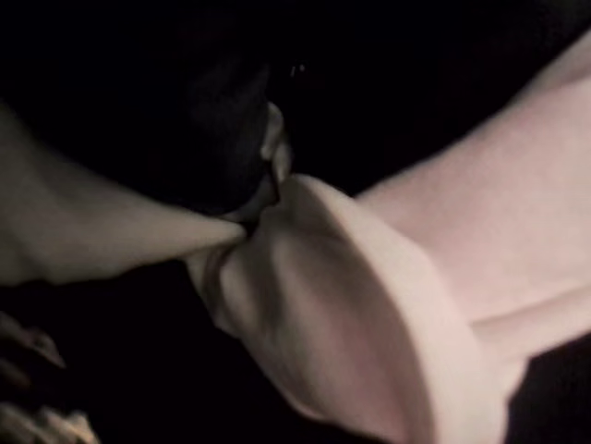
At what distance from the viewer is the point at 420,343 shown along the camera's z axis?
6.7cm
